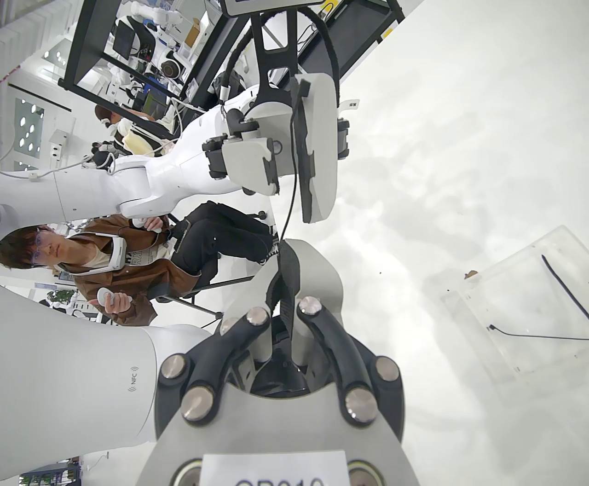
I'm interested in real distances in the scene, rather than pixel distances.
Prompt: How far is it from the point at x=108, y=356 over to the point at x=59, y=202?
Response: 26.5cm

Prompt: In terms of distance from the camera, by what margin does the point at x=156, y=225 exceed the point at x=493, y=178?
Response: 68.9cm

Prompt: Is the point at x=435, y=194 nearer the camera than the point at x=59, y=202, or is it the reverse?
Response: the point at x=435, y=194

